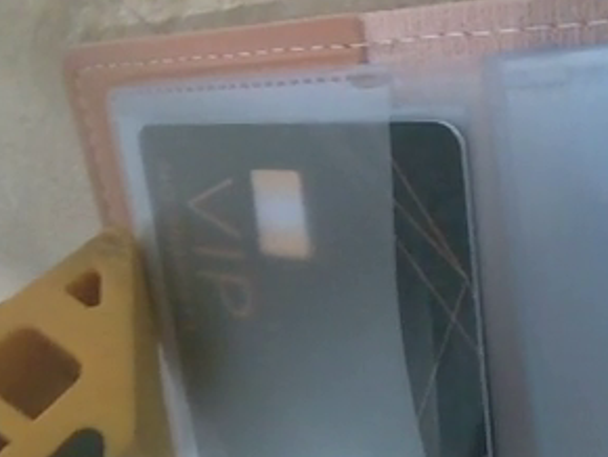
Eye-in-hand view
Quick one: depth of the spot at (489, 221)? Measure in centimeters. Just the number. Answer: 8.6
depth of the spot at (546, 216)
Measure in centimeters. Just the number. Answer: 8.2
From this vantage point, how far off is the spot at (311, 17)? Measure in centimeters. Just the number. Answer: 10.0
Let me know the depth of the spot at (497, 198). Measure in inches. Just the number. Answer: 3.3
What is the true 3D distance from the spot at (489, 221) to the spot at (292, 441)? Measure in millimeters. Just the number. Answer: 48
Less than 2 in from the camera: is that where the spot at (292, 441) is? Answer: no
